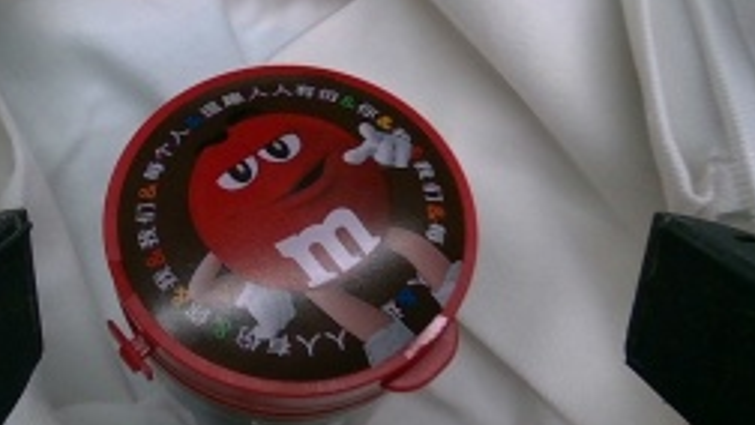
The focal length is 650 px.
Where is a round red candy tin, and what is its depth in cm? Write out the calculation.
Pixel: (289, 225)
Endpoints: (109, 261), (471, 261)
Apparent size = 471 - 109 = 362 px
Actual size ≈ 6.8 cm
Depth = focal length · actual size / apparent size = 650 · 6.8 / 362 = 12.2 cm
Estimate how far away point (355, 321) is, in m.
0.117
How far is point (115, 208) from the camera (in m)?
0.125
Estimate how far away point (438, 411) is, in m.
0.180
